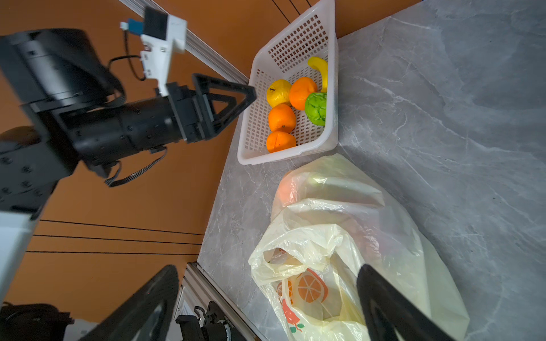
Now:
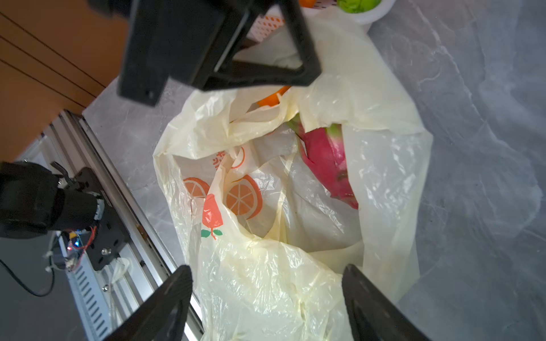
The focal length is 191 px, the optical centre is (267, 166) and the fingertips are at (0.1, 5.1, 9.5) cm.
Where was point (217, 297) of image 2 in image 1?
out of view
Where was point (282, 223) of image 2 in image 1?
[345, 300]
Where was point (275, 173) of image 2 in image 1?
[325, 257]
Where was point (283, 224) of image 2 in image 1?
[347, 299]
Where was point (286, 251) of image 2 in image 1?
[348, 327]
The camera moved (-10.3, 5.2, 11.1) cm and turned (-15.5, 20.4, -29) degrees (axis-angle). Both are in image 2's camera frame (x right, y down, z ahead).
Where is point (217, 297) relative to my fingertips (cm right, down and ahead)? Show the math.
In image 1: out of view, so can't triangulate
Depth by eye ≈ 21.3 cm
Right of the camera ≈ -5.5 cm
Down from the camera ≈ 13.6 cm
Offset = (right, down, depth) − fingertips = (-5.5, 13.6, 21.3) − (0.1, 5.1, 9.5) = (-5.6, 8.5, 11.8) cm
Is that point where the fingertips would close? no
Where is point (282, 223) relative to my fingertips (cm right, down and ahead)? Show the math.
In image 1: (345, 300)
Lens distortion: small, but non-square pixels can throw off triangulation
Depth by eye ≈ 26.0 cm
Right of the camera ≈ 2.1 cm
Down from the camera ≈ 7.2 cm
Offset = (right, down, depth) − fingertips = (2.1, 7.2, 26.0) − (0.1, 5.1, 9.5) = (2.0, 2.1, 16.5) cm
Is that point where the fingertips would close? no
